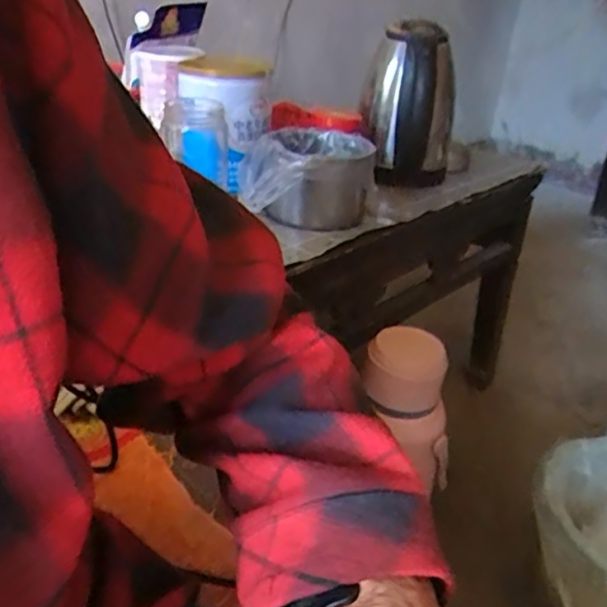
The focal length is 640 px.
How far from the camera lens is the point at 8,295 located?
0.189 metres

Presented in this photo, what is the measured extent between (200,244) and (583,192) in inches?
100.41

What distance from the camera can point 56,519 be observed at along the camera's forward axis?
0.700ft

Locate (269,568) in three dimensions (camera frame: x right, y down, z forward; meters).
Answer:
(-0.014, 0.108, 0.260)

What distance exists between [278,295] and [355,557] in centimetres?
13.3

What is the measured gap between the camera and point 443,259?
1038 millimetres

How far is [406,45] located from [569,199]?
1.980 metres

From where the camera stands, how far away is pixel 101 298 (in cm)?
24.6

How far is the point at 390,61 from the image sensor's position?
98.4 centimetres

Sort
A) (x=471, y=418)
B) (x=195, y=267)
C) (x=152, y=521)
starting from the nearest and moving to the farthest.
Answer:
(x=195, y=267) → (x=152, y=521) → (x=471, y=418)

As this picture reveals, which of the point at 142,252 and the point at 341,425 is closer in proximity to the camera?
the point at 142,252

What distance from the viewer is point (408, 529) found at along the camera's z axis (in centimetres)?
25.0

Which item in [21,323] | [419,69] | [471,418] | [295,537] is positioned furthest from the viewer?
[471,418]

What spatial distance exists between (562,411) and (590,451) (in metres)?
0.517

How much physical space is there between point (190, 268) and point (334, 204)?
0.545 m

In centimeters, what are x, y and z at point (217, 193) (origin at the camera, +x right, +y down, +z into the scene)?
(-4.7, -6.0, 35.3)

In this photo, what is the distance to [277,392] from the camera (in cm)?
31.2

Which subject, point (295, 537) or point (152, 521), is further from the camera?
point (152, 521)

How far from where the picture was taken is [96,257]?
0.238 metres

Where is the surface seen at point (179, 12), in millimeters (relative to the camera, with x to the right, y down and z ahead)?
(-205, -479, 1063)

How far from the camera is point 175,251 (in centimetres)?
27.9

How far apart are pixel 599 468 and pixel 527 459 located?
37.6 cm

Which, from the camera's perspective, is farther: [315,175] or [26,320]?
[315,175]
